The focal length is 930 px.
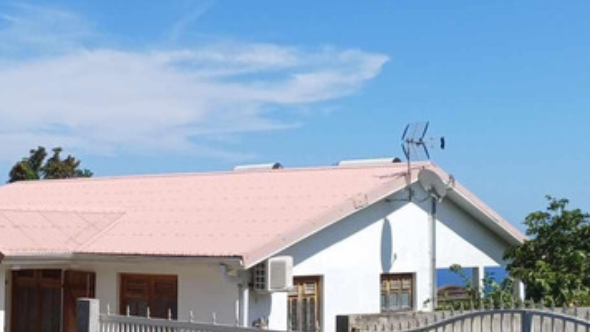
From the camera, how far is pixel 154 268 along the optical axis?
14.0 meters

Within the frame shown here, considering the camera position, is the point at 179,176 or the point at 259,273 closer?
the point at 259,273

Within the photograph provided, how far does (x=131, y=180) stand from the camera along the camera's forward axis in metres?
20.2

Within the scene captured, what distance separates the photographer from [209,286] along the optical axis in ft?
44.4

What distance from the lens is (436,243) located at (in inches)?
661

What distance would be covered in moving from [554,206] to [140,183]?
845 centimetres

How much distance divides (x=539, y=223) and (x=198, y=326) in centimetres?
718

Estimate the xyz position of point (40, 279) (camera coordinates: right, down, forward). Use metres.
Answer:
(-4.27, 1.91, 15.22)

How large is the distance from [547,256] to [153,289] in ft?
21.0

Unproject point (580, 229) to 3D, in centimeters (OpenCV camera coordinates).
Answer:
(443, 102, 1533)

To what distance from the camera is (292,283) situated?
13.9 m

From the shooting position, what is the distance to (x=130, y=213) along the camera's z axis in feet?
54.9

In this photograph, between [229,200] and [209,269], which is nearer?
[209,269]

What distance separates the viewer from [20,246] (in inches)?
531

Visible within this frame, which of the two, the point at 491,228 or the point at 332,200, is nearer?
the point at 332,200

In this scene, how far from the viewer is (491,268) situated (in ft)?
59.7

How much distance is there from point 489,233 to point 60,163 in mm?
32095

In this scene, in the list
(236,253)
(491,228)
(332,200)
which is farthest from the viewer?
(491,228)

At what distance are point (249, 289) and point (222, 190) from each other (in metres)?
4.62

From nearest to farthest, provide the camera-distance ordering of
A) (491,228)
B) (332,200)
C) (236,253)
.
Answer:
(236,253), (332,200), (491,228)

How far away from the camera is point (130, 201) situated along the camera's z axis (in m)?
17.9

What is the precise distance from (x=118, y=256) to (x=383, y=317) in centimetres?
490

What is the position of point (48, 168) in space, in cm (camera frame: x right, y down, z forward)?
(-1244, 9, 4614)
